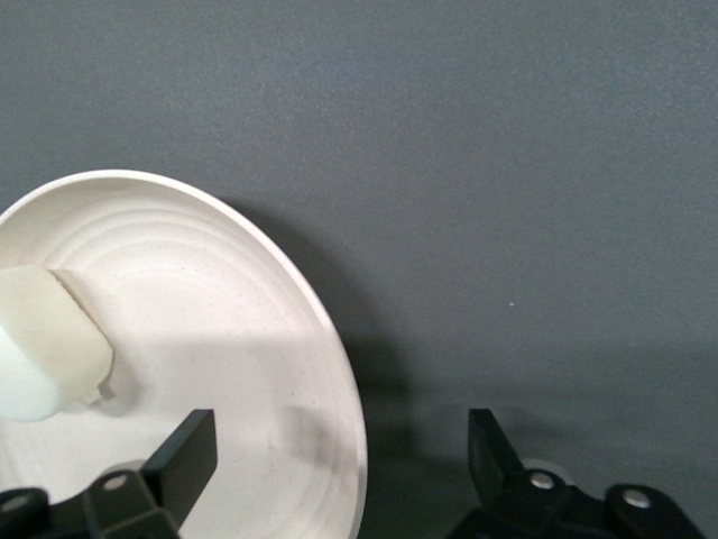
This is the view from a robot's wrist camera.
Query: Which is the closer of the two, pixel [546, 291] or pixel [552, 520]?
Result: Pixel [552, 520]
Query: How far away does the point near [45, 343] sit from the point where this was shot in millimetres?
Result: Approx. 163 mm
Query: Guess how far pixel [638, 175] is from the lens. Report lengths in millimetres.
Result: Approx. 142 mm
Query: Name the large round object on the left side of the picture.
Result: A white plate
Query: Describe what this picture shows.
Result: A white plate with a pale, blocky object on it sits on a dark grey surface, with the black fingers of a gripper visible along the bottom edge.
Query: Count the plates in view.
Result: There is one plate.
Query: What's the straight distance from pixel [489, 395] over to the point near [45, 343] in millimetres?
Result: Approx. 168 mm
